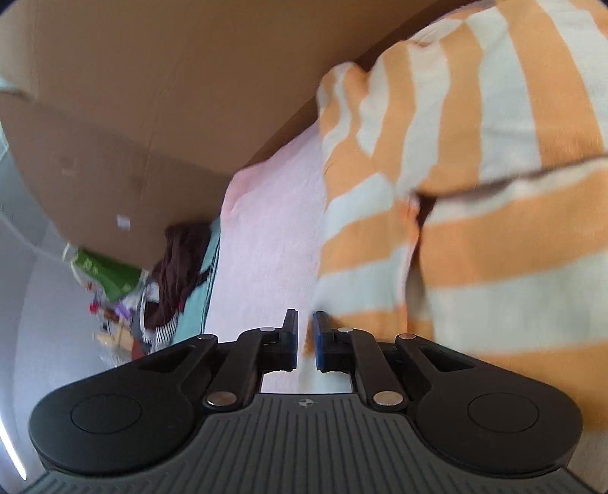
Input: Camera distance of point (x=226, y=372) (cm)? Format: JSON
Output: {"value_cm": 6.8}
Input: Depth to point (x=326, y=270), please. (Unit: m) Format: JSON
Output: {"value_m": 0.157}
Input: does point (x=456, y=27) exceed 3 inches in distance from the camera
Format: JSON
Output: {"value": true}
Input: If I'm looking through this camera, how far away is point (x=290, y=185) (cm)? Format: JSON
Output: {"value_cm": 27.4}
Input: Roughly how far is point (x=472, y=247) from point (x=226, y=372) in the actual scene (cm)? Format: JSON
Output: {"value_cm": 8.9}
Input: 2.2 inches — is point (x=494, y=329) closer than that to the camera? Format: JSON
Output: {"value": false}
